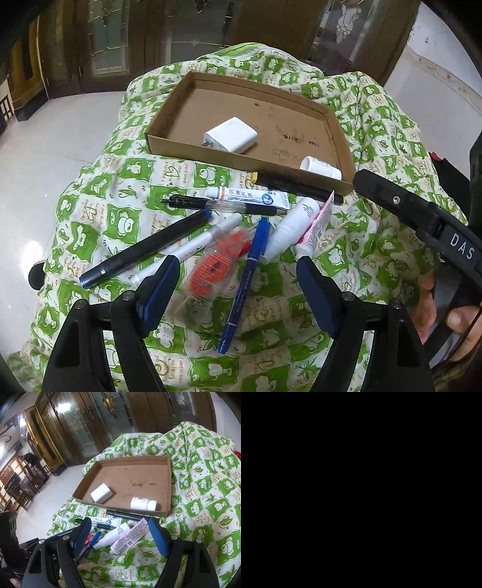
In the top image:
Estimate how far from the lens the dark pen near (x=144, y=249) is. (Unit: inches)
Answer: 5.8 inches.
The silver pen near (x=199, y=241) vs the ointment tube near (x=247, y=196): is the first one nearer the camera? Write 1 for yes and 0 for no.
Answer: 1
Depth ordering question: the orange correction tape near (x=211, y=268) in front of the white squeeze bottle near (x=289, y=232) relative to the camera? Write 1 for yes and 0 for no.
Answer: 1
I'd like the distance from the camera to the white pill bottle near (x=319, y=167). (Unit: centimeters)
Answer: 23.0 centimeters.
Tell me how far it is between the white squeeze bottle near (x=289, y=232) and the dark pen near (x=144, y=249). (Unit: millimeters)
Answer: 144 millimeters.
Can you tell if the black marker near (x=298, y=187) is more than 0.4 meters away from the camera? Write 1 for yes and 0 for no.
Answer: 0
